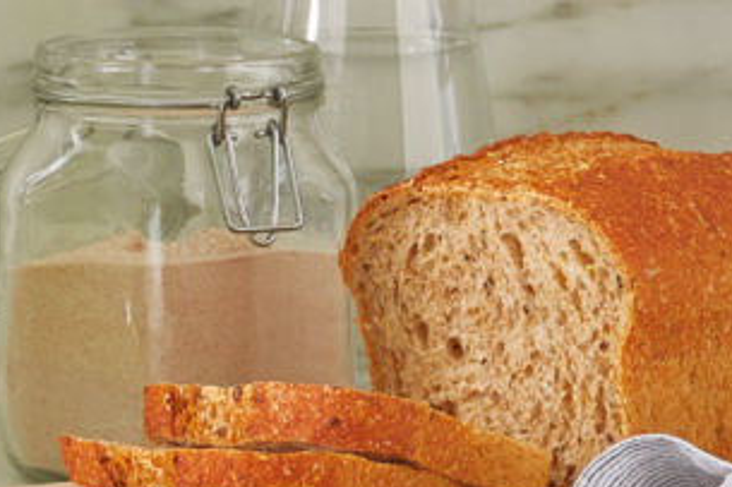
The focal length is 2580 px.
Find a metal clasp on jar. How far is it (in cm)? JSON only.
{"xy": [231, 159], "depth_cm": 90.2}
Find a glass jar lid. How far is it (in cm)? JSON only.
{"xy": [174, 68], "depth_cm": 90.4}
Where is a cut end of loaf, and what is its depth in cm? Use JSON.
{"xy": [498, 322], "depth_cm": 91.7}
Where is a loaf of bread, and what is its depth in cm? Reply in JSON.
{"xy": [622, 303], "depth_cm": 87.2}
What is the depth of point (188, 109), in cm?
90.5
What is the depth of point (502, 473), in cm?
84.1
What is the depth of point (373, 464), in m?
0.800
